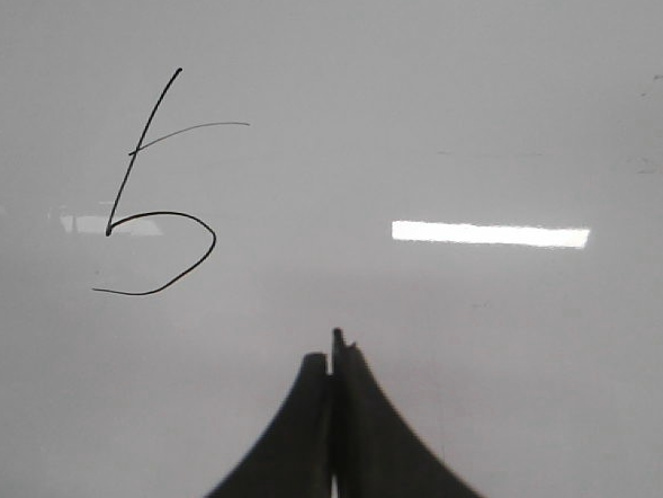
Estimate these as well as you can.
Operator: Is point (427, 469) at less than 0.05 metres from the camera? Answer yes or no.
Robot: no
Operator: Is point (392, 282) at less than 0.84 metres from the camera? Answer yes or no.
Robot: yes
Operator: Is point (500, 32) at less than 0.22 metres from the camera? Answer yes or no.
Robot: no
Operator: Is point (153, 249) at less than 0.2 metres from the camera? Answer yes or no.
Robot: no
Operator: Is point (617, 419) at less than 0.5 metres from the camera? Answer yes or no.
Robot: yes
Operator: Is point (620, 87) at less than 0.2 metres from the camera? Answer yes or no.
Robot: no
